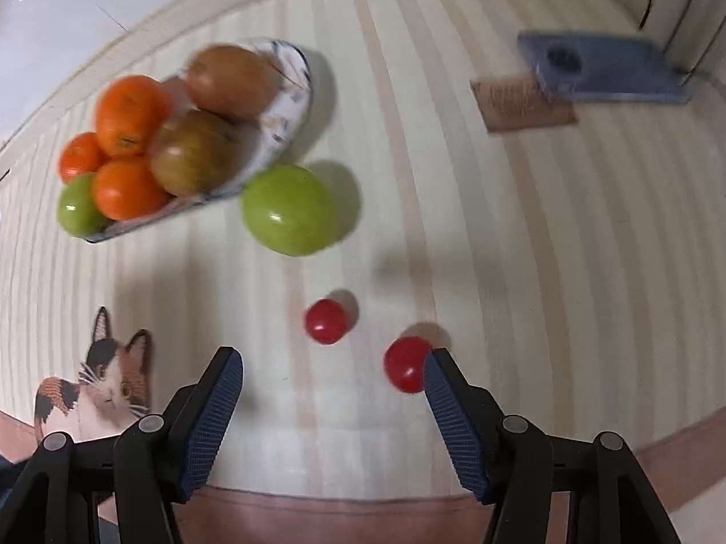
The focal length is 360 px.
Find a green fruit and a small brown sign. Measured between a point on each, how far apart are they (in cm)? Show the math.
Green fruit: at (288, 208), depth ≈ 19.4 cm
Small brown sign: at (513, 103), depth ≈ 21.1 cm
Difference across the image ≈ 17.5 cm
Depth difference = 21.1 - 19.4 = 1.7 cm
Total distance = √(difference across the image² + depth difference²) = √(17.5² + 1.7²) = 17.6 cm
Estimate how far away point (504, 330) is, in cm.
18.7
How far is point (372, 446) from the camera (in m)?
0.196
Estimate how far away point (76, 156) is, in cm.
26.2
